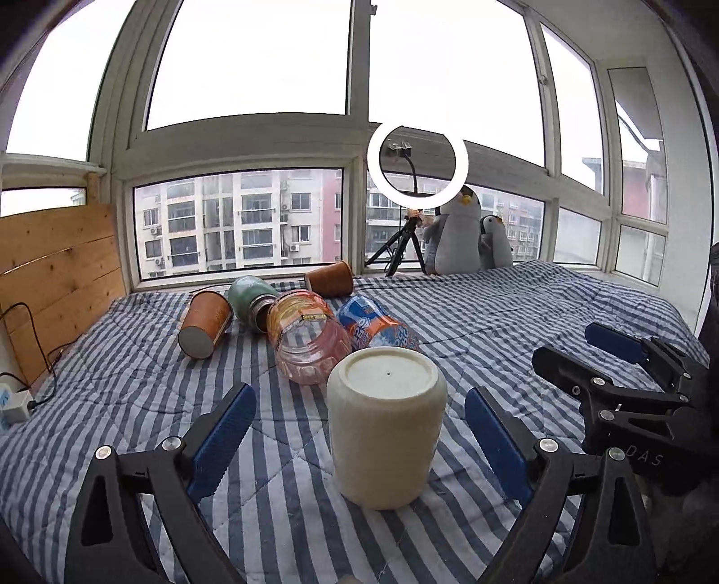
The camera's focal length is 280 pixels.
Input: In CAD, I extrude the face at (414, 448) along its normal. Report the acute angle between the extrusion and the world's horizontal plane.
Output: 4°
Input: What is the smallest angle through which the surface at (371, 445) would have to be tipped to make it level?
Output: 86°
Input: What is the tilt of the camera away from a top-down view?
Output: 72°
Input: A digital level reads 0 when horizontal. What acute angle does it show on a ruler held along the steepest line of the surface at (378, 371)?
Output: 3°
